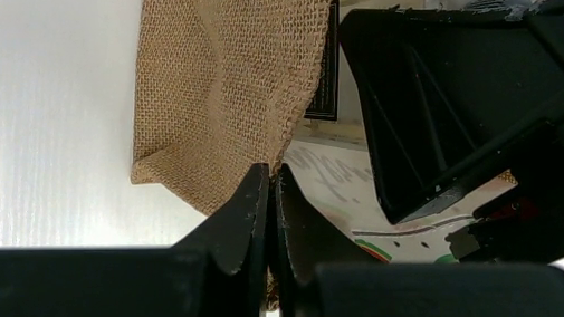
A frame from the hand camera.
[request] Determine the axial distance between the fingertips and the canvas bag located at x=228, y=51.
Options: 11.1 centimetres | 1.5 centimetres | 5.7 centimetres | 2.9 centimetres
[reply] 5.7 centimetres
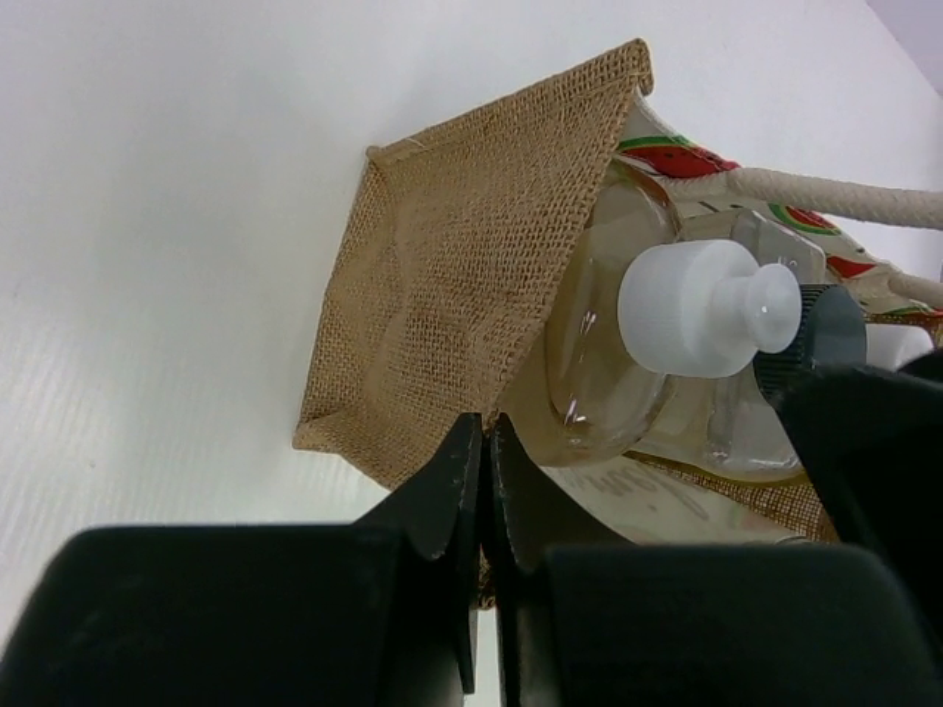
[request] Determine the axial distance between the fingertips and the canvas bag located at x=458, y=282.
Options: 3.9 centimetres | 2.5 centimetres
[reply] 3.9 centimetres
